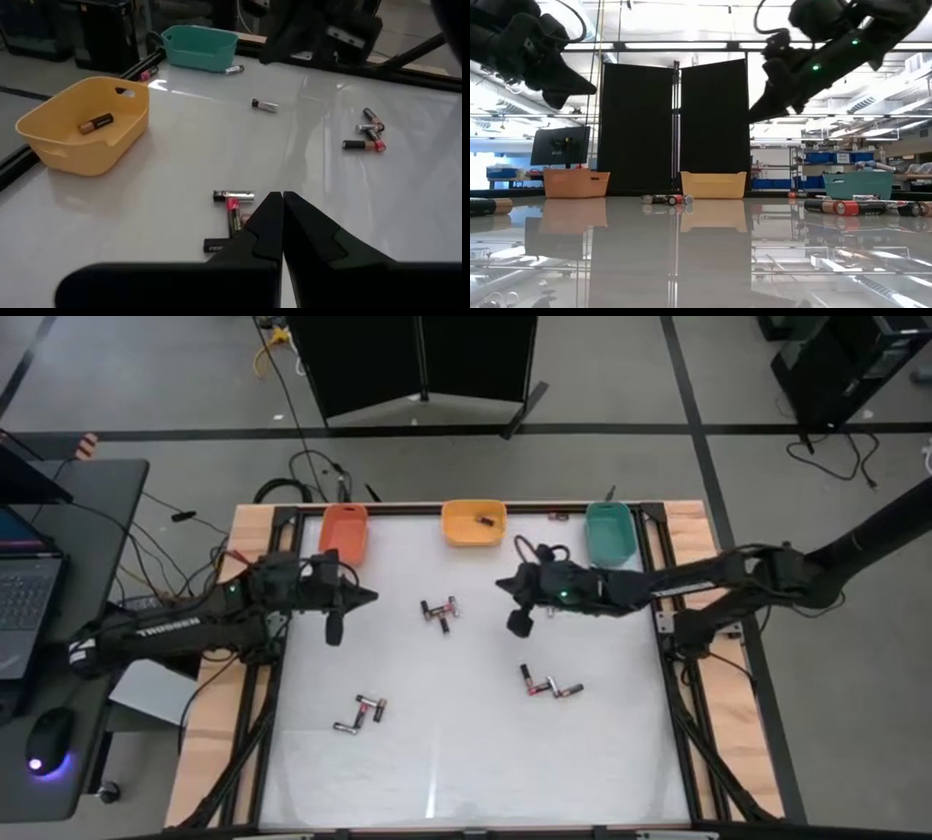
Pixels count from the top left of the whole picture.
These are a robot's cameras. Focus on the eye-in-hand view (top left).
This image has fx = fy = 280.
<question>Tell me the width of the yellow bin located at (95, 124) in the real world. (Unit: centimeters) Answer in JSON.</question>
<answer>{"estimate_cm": 16.2}</answer>
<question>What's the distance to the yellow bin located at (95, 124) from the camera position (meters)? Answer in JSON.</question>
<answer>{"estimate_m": 0.399}</answer>
